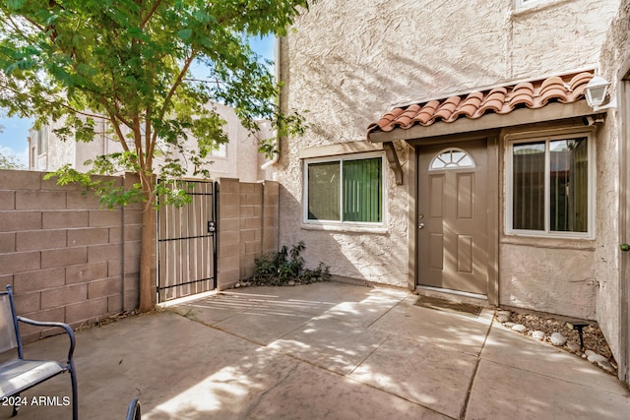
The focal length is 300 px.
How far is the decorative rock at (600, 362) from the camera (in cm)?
303.1
